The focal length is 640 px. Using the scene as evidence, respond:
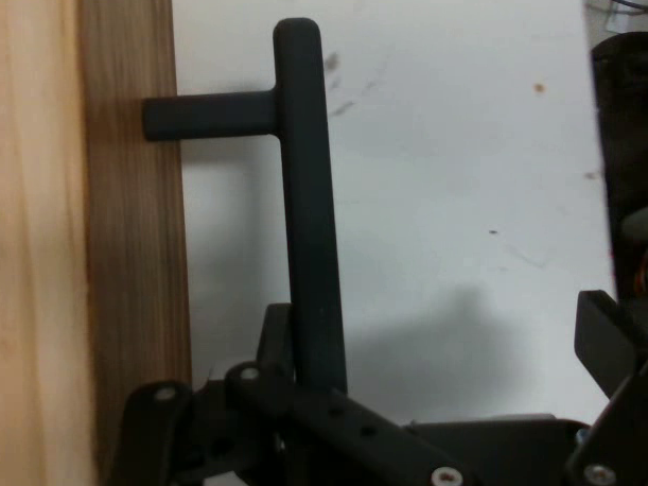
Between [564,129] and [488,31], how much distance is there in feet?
0.163

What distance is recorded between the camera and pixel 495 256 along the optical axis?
0.248m

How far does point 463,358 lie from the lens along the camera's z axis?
245 mm

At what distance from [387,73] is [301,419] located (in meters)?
0.176

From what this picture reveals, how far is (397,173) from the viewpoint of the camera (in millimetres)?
253

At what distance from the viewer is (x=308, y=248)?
0.173 meters

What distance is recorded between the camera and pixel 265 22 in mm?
260

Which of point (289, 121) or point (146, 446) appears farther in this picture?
point (289, 121)

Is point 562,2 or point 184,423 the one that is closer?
point 184,423

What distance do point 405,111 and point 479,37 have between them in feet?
0.139

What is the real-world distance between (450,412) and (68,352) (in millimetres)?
163

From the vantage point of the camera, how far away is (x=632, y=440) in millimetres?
101

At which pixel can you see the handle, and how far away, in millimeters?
[308,198], 175 millimeters

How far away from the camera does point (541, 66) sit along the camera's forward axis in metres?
0.255

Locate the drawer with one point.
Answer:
(137, 304)

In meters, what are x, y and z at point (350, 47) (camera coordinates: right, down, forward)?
(0.011, -0.079, 0.258)

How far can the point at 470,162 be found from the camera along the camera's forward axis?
25.2 centimetres

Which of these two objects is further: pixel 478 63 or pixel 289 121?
pixel 478 63

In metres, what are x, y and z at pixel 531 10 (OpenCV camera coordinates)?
(0.083, -0.093, 0.258)
